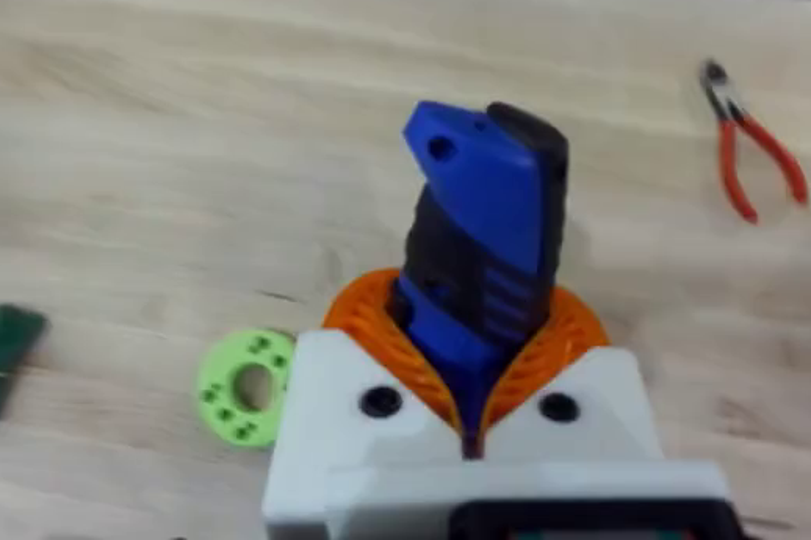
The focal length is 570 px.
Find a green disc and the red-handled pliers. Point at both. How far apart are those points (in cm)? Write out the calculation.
Green disc: at (255, 349), depth: about 44.9 cm
Red-handled pliers: at (733, 116), depth: about 47.0 cm
Gap in the image plane: about 42.8 cm
Depth gap = 47.0 - 44.9 = 2.1 cm
Distance = sqrt(gap in the image plane^2 + depth gap^2) = sqrt(42.8^2 + 2.1^2) = 42.9 cm
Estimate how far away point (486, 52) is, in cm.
49.2
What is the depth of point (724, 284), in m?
0.459
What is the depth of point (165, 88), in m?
0.499
